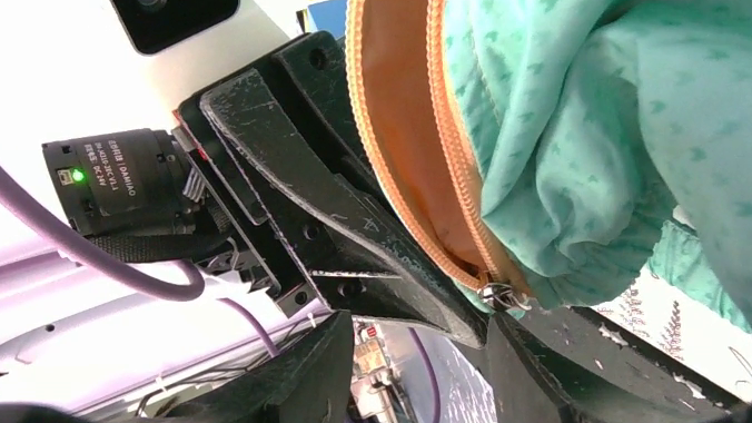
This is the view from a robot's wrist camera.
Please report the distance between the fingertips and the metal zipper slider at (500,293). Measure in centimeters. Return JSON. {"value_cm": 3.2}
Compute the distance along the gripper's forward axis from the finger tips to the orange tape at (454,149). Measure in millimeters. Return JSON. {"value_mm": 5}
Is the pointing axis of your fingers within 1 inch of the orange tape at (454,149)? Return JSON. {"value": false}
